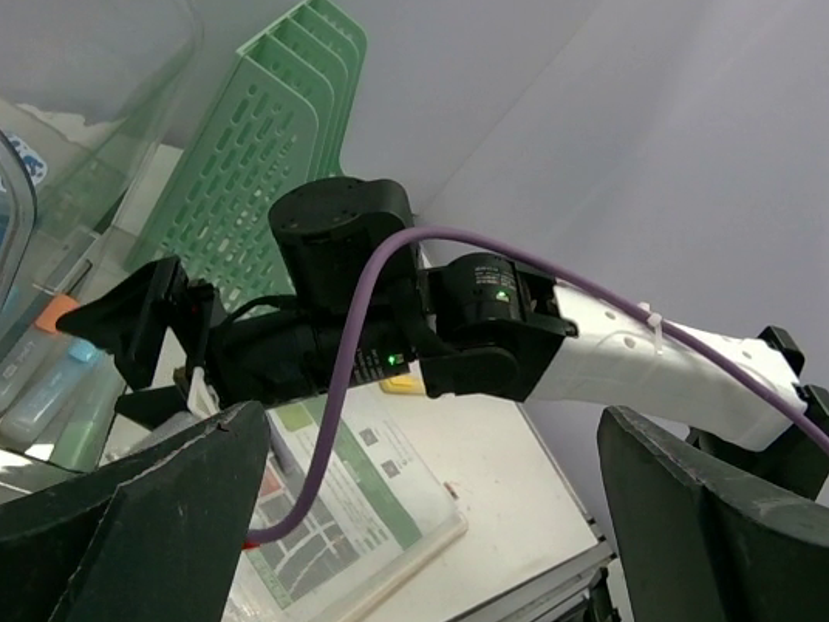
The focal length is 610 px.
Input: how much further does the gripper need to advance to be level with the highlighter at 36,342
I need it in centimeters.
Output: 20.0
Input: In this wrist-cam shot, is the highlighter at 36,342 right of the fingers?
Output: No.
